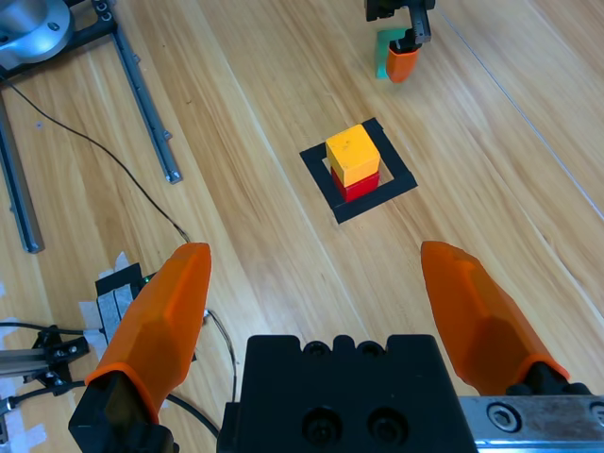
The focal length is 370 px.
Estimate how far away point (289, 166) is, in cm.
44.6
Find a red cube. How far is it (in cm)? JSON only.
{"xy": [368, 184], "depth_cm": 40.7}
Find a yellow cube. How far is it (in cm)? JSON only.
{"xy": [353, 155], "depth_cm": 35.8}
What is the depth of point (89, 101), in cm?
49.9
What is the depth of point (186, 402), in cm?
38.5
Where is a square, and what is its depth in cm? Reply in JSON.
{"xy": [403, 181], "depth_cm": 42.8}
